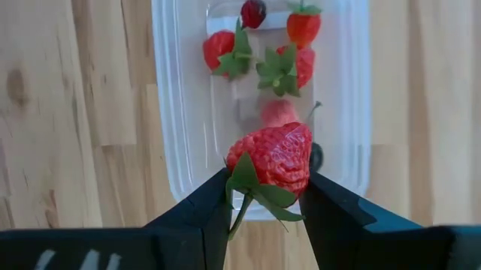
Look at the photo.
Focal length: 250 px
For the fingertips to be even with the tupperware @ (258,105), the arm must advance 3.9 in.
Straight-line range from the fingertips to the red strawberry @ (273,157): 1.2 in.
